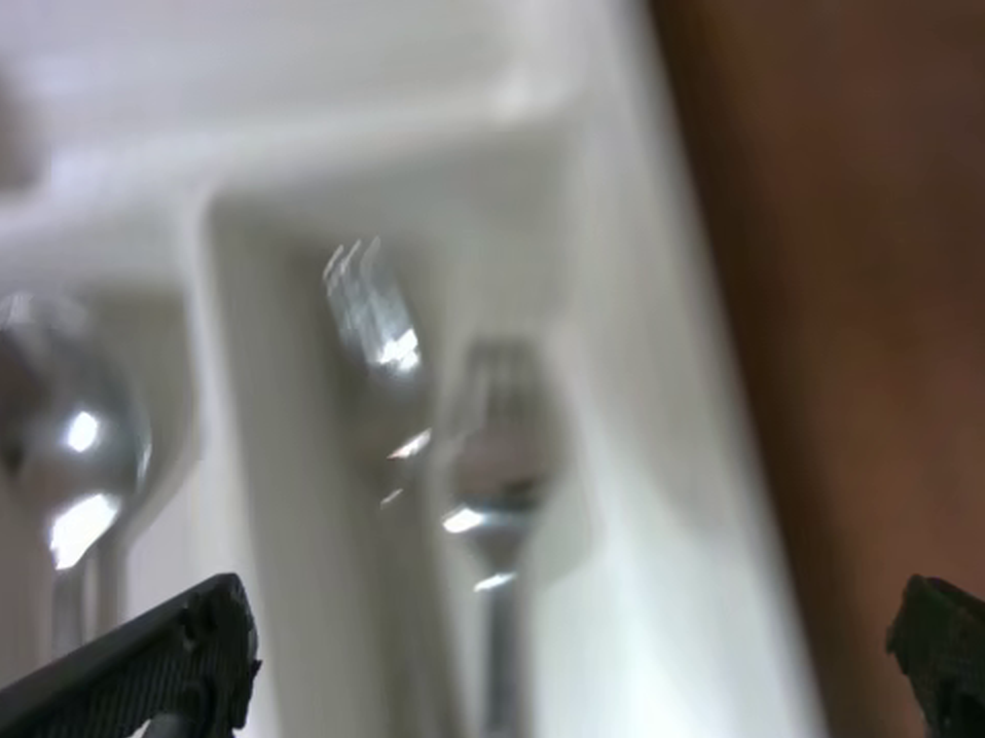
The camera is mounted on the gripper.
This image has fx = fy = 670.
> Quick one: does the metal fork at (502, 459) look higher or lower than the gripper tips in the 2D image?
higher
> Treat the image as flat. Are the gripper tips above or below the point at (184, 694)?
above
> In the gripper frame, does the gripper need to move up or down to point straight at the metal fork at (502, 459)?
down
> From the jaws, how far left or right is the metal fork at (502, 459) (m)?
left by 0.023m
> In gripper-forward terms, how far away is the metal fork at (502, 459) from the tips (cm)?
11.1cm
